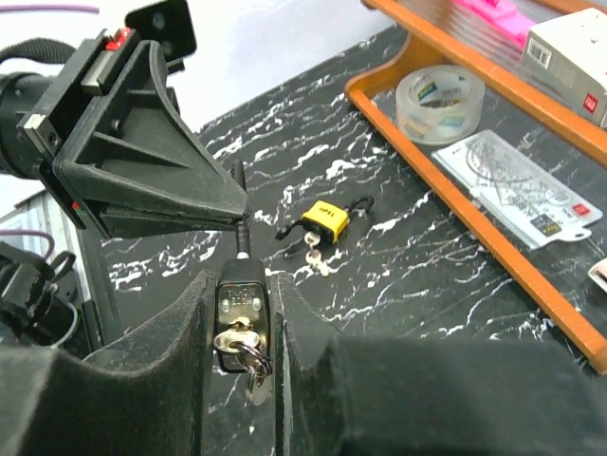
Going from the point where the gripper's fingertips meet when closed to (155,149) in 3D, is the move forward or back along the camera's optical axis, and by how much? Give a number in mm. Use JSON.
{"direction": "forward", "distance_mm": 48}

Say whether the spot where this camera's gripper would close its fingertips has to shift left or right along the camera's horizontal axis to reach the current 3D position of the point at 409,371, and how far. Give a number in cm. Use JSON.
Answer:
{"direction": "right", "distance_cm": 3.0}

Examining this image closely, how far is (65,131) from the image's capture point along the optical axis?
7.30 inches

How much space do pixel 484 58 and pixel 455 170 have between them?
0.460ft

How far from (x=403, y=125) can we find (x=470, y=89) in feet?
0.300

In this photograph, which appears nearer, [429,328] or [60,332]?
[429,328]

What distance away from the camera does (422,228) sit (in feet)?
1.650

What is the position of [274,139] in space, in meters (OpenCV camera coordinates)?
(-0.048, -0.143, 0.664)

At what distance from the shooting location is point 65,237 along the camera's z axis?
62.3 cm

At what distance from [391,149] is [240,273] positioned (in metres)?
0.497

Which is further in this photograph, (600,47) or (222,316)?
(600,47)

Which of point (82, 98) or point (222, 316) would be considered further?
point (82, 98)

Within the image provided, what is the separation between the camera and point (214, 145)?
2.256 feet

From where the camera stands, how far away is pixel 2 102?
195mm

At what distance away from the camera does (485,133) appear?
0.550 meters

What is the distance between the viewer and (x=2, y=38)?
541 mm

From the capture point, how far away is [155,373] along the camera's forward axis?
0.062 metres

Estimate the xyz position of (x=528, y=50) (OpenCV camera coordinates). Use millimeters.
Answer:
(208, -164, 400)

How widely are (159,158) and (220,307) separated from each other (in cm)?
9.2

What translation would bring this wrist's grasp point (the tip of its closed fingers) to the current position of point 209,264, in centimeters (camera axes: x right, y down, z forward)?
(-10.3, 2.9, 38.3)

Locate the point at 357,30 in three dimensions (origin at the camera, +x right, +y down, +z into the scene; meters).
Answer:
(0.104, -0.387, 0.821)

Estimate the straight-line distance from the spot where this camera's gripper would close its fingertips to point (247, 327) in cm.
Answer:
2.3

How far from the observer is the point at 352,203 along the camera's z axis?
0.532 m

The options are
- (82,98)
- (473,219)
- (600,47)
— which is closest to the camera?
(82,98)

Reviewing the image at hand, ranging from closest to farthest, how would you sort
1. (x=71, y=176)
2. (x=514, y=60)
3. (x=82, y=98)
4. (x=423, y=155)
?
(x=71, y=176) < (x=82, y=98) < (x=514, y=60) < (x=423, y=155)

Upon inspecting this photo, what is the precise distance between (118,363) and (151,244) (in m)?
0.544

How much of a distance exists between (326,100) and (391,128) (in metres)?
0.159
